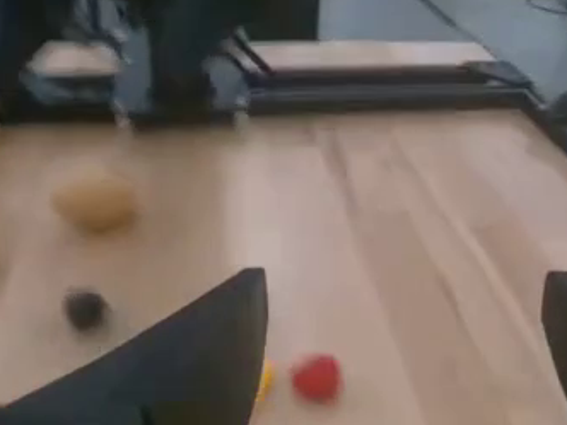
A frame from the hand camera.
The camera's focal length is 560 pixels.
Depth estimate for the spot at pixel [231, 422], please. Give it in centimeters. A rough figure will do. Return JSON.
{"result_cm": 9}
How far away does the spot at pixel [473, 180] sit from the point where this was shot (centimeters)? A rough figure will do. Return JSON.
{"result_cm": 48}
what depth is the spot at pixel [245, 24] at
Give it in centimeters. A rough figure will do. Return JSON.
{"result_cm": 24}
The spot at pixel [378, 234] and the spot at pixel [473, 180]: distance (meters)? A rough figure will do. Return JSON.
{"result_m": 0.12}
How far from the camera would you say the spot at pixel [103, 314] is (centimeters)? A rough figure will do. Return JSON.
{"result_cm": 34}
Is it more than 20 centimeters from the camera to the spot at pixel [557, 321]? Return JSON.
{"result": false}
